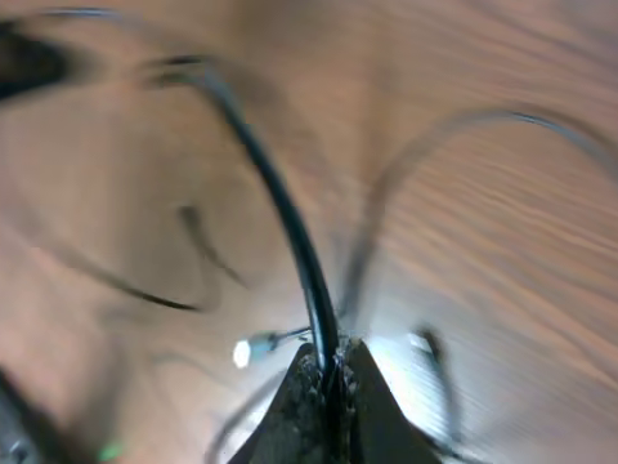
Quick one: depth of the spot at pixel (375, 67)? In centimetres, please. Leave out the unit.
38
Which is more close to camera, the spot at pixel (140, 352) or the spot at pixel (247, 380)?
spot at pixel (247, 380)
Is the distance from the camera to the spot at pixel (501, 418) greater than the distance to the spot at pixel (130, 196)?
No
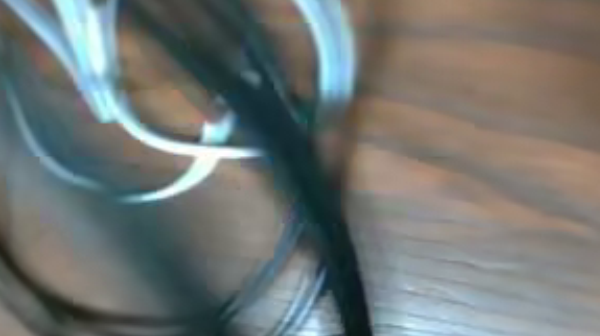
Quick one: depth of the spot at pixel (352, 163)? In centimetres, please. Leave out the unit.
21
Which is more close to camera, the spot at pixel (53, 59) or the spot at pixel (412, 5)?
spot at pixel (412, 5)
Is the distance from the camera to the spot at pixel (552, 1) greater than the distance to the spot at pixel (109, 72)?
No
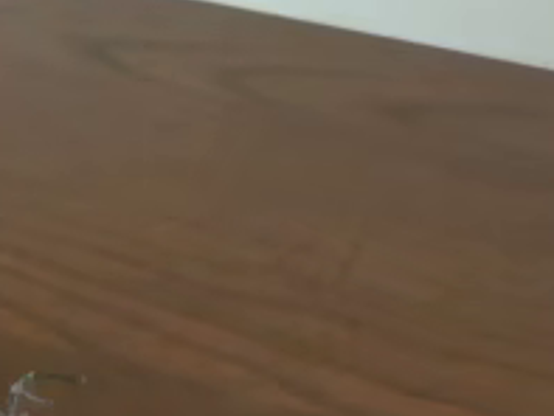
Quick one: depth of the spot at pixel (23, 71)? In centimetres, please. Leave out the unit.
57
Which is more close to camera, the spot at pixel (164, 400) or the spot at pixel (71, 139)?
spot at pixel (164, 400)
